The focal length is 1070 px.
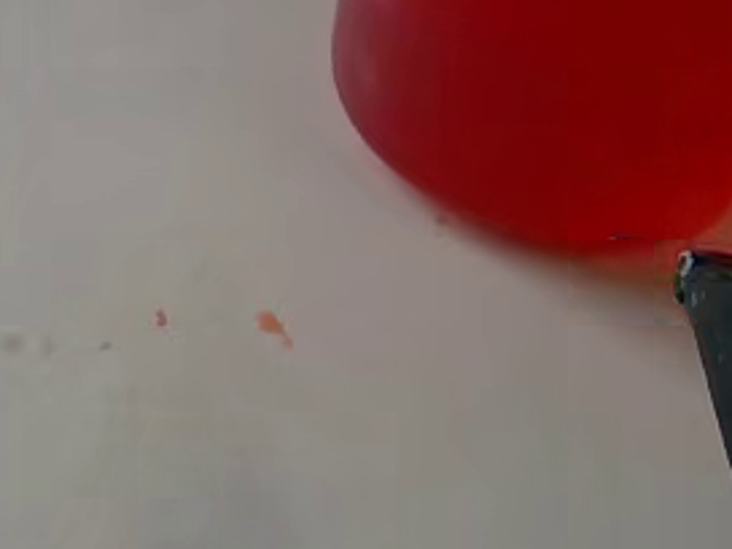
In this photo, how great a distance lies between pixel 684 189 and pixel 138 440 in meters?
0.10

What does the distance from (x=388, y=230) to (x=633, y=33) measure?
0.06m

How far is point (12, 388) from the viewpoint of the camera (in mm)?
157

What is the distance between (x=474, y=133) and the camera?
0.18 meters

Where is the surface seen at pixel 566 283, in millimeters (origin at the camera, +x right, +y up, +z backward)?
(34, -1, -192)

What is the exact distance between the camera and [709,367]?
3.99 inches

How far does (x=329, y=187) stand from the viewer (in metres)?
0.20

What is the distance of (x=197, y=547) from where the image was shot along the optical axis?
5.78 inches

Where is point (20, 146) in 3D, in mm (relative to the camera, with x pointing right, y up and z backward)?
(-64, 24, -189)

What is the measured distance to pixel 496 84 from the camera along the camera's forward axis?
17.7cm

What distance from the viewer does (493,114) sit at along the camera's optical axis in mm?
181

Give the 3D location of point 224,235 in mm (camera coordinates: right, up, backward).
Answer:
(-25, 7, -186)

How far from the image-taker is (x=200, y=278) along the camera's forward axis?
7.02 inches

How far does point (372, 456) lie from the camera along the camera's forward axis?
0.16 meters

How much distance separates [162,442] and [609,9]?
9.3 cm

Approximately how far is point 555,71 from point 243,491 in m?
0.08

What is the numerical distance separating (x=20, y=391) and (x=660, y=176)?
11.1cm

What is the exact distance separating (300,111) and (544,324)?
0.211ft
